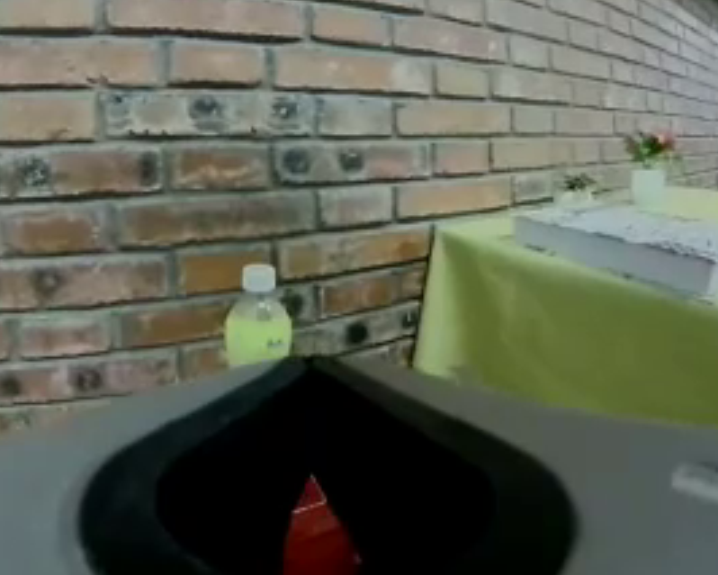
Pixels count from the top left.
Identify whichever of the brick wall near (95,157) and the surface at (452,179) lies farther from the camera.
The surface at (452,179)
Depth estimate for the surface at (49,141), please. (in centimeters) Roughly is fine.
32 cm
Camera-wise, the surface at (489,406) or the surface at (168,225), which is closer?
The surface at (489,406)
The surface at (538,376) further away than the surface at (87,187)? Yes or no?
Yes
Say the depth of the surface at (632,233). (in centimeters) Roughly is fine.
38 cm
